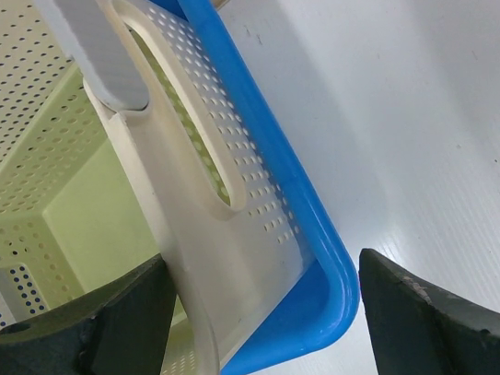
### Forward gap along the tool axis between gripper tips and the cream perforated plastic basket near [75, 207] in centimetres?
Around 20 centimeters to go.

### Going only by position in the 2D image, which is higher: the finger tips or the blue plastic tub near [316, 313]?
In the 2D image, the finger tips appear higher than the blue plastic tub near [316, 313].

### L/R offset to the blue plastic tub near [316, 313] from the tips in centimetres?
Close to 3 centimeters right.

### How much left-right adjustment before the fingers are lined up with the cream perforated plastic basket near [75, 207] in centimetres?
24 centimeters left, roughly.

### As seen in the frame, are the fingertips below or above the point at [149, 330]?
The fingertips appear above the point at [149, 330] in the frame.

